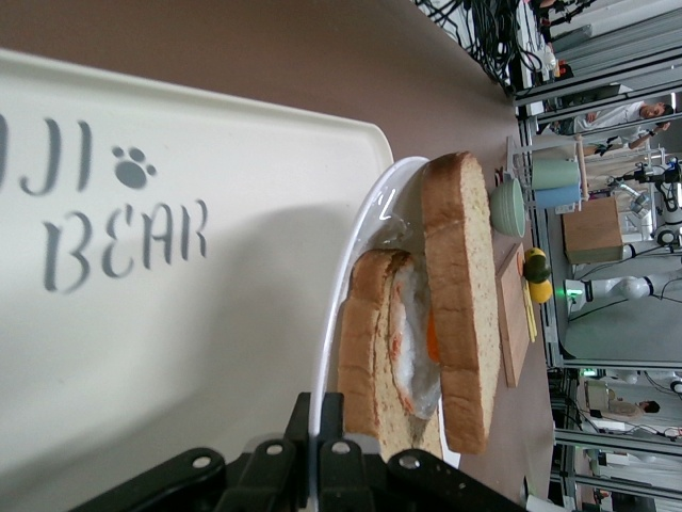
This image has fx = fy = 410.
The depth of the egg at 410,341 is 190 mm.
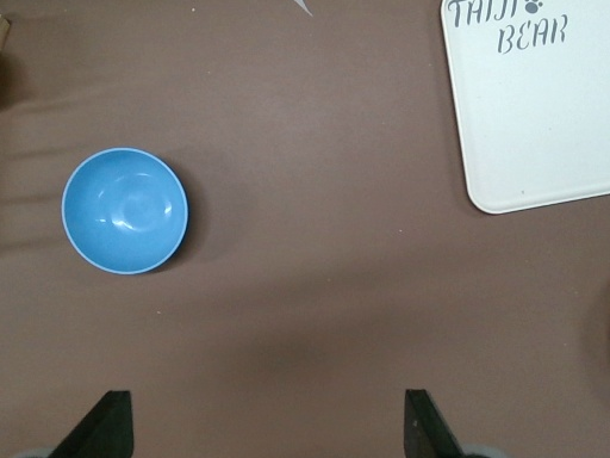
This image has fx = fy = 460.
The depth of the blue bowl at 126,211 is 522 mm.
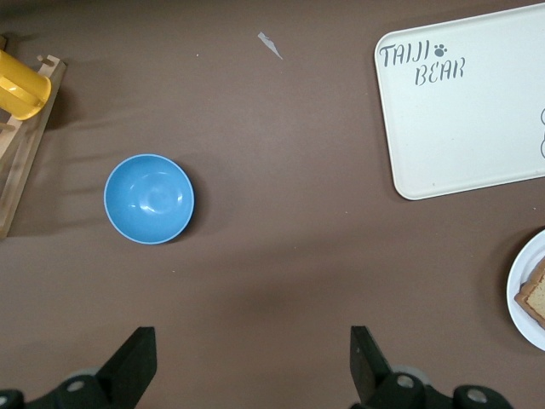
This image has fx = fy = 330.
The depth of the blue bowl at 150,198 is 524 mm.
